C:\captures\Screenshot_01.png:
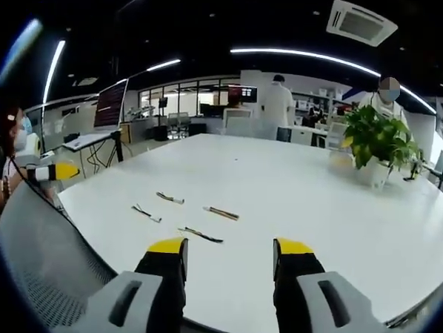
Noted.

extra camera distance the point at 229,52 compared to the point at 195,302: 3.7 meters
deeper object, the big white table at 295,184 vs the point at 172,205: The big white table at 295,184
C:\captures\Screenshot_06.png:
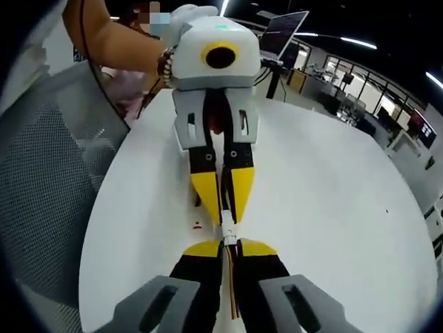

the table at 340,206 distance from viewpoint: 0.2 meters
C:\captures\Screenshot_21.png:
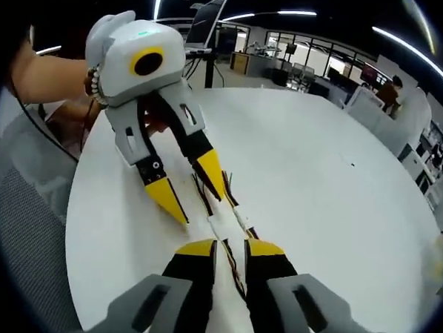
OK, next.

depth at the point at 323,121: 0.5 meters
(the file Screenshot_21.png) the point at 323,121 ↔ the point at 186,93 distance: 0.5 meters
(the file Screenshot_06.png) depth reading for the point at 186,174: 0.2 meters
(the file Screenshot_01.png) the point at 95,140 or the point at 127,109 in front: The point at 95,140
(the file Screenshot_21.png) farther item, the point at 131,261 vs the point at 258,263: The point at 131,261
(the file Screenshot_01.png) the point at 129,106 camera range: 5.2 meters
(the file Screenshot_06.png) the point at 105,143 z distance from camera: 0.2 meters
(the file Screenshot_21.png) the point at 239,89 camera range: 0.6 meters
